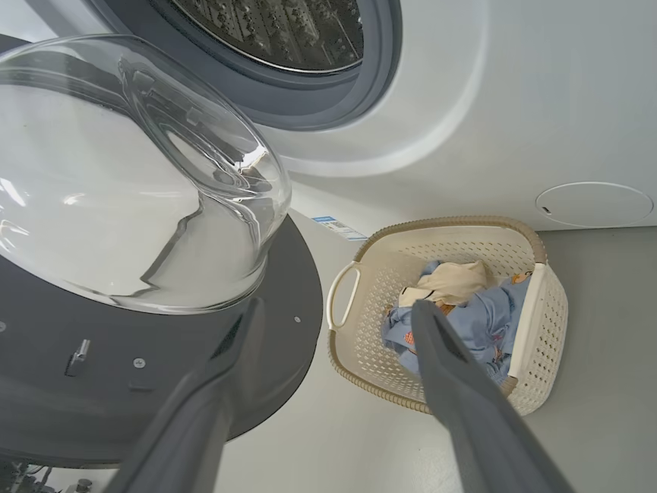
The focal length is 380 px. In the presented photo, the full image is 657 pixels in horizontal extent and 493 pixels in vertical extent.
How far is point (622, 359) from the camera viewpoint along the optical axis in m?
0.373

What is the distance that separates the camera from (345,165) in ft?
1.630

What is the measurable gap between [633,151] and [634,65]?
9.0 centimetres

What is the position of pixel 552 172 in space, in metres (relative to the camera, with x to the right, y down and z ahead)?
(0.208, -0.068, 0.347)

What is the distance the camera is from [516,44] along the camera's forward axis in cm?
23.7

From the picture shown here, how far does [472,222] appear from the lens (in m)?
0.436

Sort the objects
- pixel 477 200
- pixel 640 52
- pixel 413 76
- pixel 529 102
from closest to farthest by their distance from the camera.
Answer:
pixel 640 52
pixel 529 102
pixel 413 76
pixel 477 200

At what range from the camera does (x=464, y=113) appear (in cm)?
31.5

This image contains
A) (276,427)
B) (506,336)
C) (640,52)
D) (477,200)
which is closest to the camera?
(640,52)

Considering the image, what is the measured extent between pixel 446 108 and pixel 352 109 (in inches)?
4.00

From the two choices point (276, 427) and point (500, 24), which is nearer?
point (500, 24)

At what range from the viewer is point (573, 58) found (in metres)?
0.231

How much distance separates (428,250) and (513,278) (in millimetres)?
117

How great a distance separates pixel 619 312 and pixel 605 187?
5.77 inches

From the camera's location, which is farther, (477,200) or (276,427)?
(276,427)

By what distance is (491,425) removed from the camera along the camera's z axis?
0.210 feet

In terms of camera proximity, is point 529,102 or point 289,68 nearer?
point 529,102

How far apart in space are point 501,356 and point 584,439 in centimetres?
11.6

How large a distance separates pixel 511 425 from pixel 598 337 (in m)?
0.426

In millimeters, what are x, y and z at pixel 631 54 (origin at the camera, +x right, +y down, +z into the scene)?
(178, -113, 214)

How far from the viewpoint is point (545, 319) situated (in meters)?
0.344

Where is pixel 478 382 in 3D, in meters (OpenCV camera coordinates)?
(0.029, 0.026, 0.073)

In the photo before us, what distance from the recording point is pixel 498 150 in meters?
0.344
